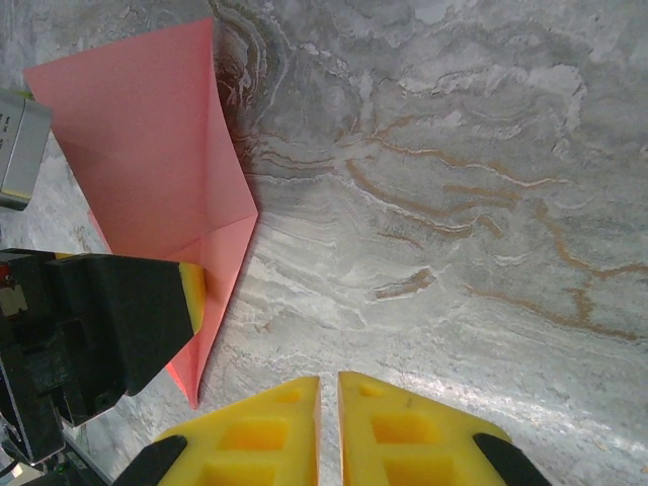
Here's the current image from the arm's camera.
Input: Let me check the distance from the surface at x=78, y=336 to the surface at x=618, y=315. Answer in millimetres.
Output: Roughly 176 mm in a straight line.
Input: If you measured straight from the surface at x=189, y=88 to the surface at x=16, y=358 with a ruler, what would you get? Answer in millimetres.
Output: Approximately 134 mm.
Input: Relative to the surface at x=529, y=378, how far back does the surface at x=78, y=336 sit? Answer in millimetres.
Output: 38 mm more distance.
